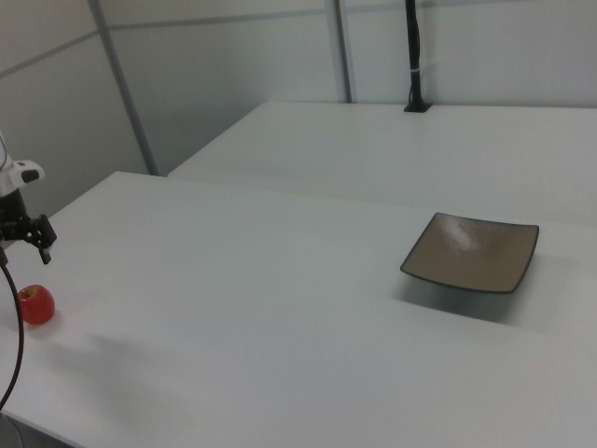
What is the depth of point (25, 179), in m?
1.079
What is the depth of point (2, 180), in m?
1.041
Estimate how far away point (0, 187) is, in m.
1.042
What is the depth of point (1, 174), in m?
1.036
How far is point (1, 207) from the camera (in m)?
1.062
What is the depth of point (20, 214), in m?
1.094
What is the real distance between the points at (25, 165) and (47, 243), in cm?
15.6
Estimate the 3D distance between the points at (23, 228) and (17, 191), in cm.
7.3
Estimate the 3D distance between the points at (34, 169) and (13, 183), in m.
0.048
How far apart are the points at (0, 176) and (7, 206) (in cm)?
6.3
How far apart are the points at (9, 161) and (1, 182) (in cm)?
4.4
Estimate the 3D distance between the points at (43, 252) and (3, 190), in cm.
15.6
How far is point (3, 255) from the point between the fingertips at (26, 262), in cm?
4.8
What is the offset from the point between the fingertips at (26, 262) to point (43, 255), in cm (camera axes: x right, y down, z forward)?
4.5, -1.7, -2.4
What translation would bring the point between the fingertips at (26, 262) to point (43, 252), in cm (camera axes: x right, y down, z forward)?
4.5, -2.2, -2.3
